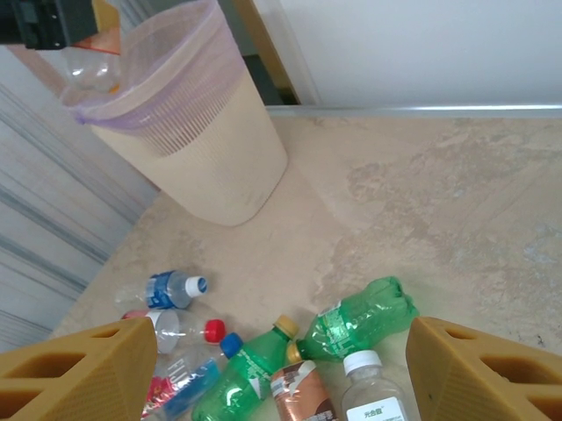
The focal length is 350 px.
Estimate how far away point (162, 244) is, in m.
0.700
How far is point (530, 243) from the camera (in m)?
0.405
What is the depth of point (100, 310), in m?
0.661
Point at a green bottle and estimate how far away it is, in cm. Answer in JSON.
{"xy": [352, 326], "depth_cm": 38.1}
